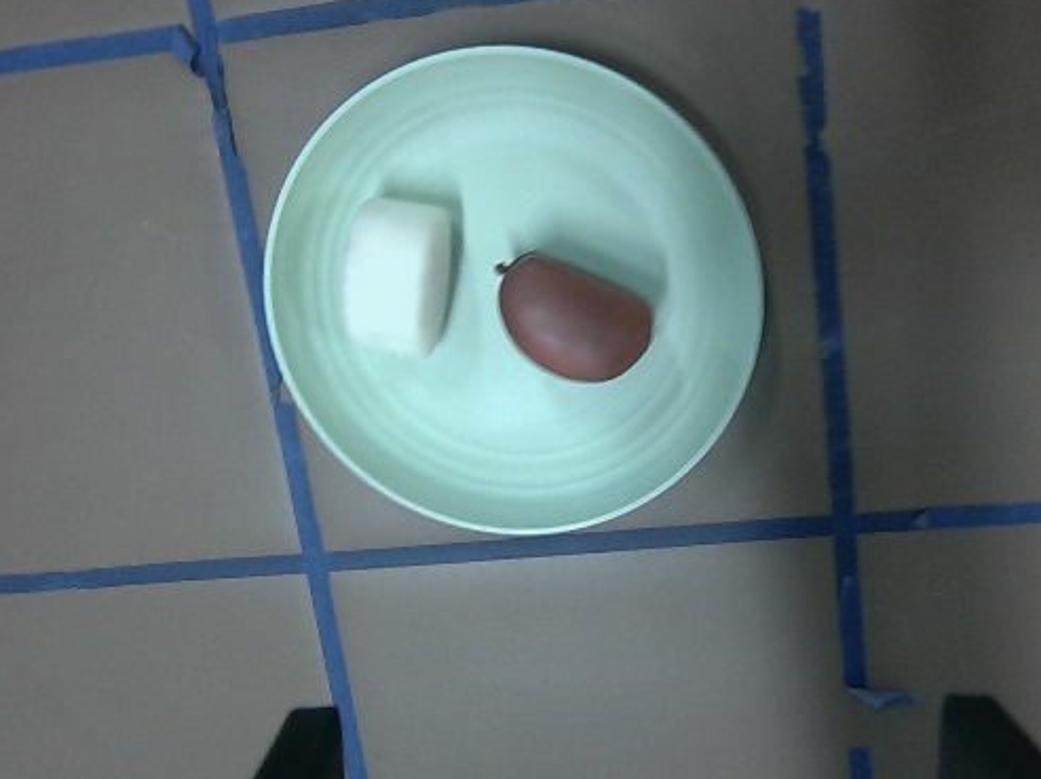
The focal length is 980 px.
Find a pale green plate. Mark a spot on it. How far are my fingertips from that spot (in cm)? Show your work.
Where the fingertips would meet: pixel (634, 730), depth ≈ 16.0 cm
Pale green plate: pixel (550, 155), depth ≈ 35.0 cm
Ahead = object depth − fingertip depth = 35.0 − 16.0 = 19.0 cm
Right of the fingertips ≈ -1.6 cm
Down from the fingertips ≈ -13.8 cm
Total distance = √(ahead² + right² + down²) = √(19.0² + (-1.6)² + (-13.8)²) = 23.5 cm
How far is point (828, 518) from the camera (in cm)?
39.1
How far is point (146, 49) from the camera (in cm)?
35.5
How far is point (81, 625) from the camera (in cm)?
43.8
